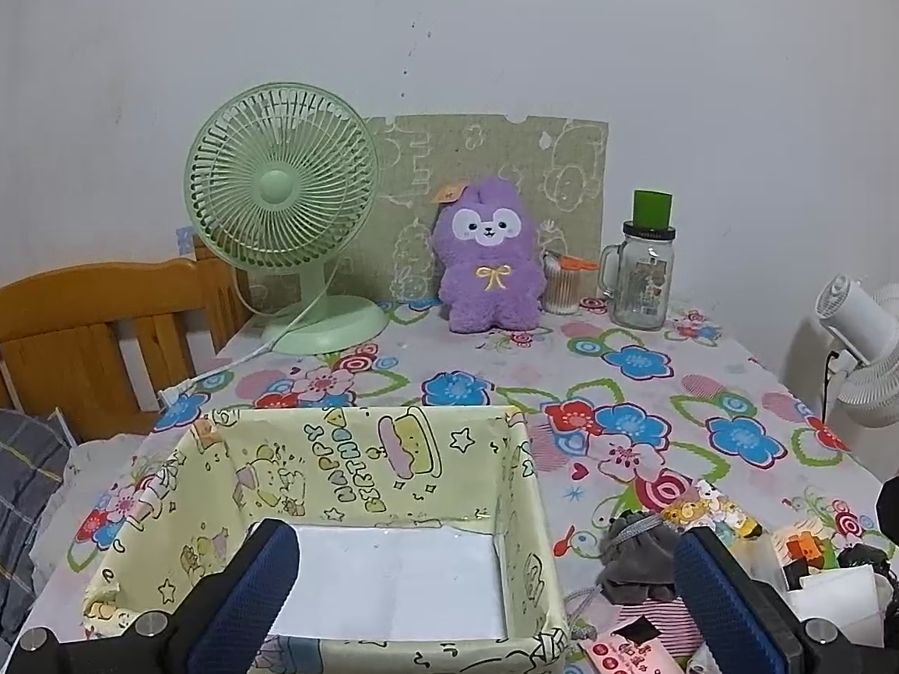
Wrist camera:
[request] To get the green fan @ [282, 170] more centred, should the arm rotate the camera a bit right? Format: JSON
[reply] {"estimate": "no"}
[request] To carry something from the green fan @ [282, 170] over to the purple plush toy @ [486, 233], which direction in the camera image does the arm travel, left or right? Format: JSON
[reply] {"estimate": "right"}
